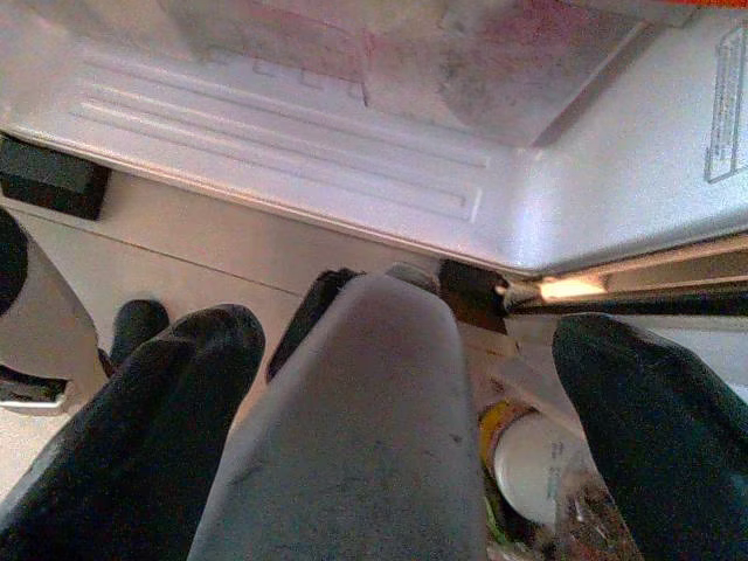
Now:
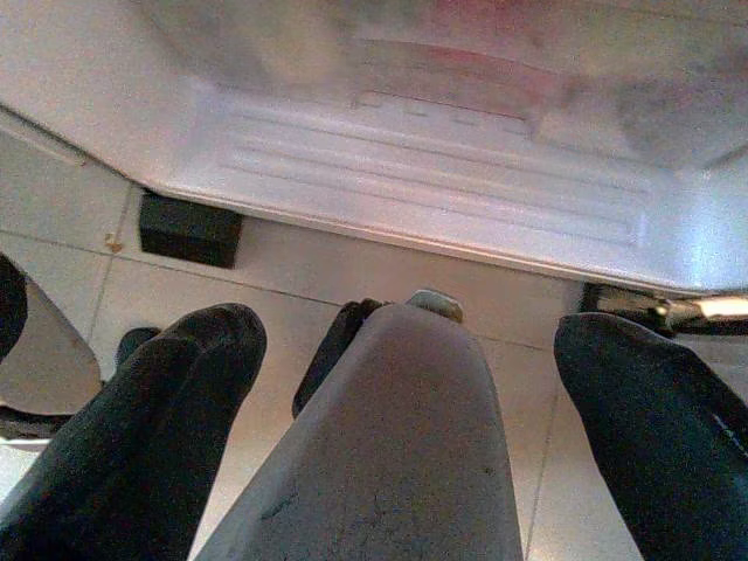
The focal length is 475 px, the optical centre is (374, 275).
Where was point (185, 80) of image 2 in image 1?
[31, 21]
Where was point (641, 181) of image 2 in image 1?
[480, 157]
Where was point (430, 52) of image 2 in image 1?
[255, 7]
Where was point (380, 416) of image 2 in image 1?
on the gripper
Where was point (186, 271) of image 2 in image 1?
[58, 221]
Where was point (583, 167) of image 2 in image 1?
[424, 139]
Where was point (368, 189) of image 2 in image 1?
[215, 147]
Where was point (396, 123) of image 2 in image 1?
[236, 81]
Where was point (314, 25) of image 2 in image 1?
out of view
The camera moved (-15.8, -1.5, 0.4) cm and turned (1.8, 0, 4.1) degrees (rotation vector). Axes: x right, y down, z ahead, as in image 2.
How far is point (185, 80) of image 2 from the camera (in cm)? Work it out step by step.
In image 1: (31, 21)
Lens distortion: small
With the camera's turn undone = (31, 21) rotated by (-1.8, 0, -4.1) degrees = (20, 64)
Disparity in x = 20 - 185 = -165 px
Pixels from centre = 20 - 374 = -354 px
Depth = (focal length * move right - pixels from centre * move ahead) / disparity = (475 * (-15.8) - (-354) * 0.4) / (-165) = (-7505 - (-141.6)) / (-165) = -7363.4 / (-165) = 44.6 cm
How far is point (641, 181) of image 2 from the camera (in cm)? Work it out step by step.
In image 1: (480, 157)
Lens distortion: small
With the camera's turn undone = (480, 157) rotated by (-1.8, 0, -4.1) degrees = (471, 166)
Disparity in x = 471 - 641 = -170 px
Pixels from centre = 471 - 374 = 97 px
Depth = (focal length * move right - pixels from centre * move ahead) / disparity = (475 * (-15.8) - 97 * 0.4) / (-170) = (-7505 - 38.8) / (-170) = -7543.8 / (-170) = 44.4 cm
